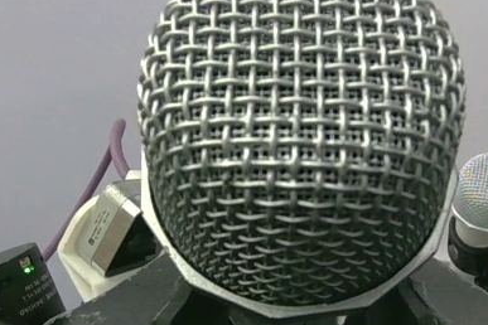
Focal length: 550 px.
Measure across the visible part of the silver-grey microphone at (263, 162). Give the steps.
Physical size ≈ 5.3 cm
Edge pixels: (168, 250), (433, 7)
Size in pixels = √((433 − 168)² + (250 − 7)²) = 360 px
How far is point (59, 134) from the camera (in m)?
0.77
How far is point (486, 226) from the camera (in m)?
0.34
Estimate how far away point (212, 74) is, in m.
0.07
